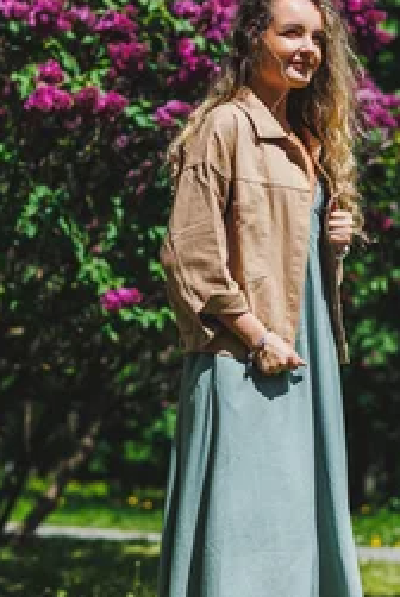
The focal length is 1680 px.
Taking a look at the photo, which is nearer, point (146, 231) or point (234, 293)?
point (234, 293)

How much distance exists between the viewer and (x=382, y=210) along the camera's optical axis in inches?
356

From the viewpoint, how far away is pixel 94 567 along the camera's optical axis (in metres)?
10.9

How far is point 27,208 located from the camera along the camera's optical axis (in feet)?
24.4

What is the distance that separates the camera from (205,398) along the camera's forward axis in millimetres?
4323

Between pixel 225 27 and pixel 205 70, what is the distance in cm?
22

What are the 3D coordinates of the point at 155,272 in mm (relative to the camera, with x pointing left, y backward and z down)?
(202, -7703, -120)

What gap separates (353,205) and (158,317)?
2.98 meters

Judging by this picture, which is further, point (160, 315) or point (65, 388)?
point (65, 388)

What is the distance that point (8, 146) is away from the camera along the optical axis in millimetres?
7565

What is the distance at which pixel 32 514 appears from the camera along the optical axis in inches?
457

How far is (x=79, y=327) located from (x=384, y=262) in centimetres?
170

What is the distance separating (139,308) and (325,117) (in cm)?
305

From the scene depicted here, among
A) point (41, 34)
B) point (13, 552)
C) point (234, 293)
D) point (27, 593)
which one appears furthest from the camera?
point (13, 552)

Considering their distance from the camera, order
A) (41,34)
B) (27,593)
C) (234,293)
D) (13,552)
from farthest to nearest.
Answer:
(13,552) → (27,593) → (41,34) → (234,293)

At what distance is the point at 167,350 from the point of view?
29.6 ft

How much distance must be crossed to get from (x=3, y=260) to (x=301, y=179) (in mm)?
3674

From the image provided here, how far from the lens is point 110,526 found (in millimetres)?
14941

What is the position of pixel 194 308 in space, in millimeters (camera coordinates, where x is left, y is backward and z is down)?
(15, -4259, 24)

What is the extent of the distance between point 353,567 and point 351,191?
101cm

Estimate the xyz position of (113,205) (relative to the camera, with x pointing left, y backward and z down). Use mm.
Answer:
(399, -7695, -426)

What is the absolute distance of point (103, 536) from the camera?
13.9 meters
